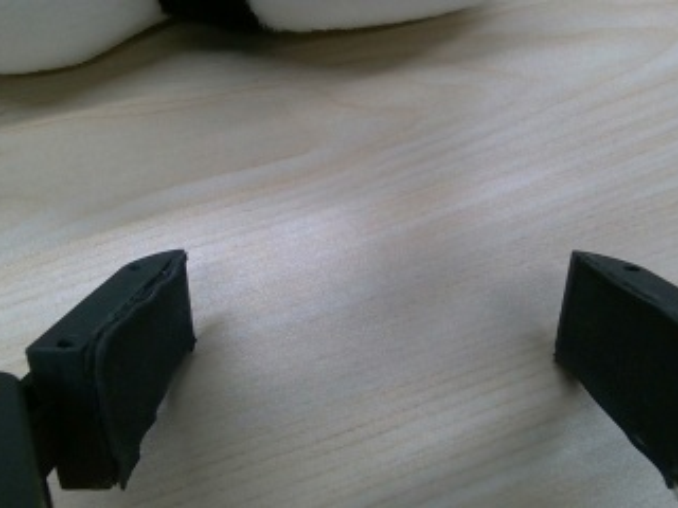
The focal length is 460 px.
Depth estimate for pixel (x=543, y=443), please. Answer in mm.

94mm.

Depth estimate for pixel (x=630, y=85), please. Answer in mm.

141mm.

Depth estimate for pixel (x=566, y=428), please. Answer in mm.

96mm.

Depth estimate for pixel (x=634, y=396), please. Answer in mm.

73mm.

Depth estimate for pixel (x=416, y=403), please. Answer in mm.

98mm.

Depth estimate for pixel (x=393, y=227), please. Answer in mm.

118mm.

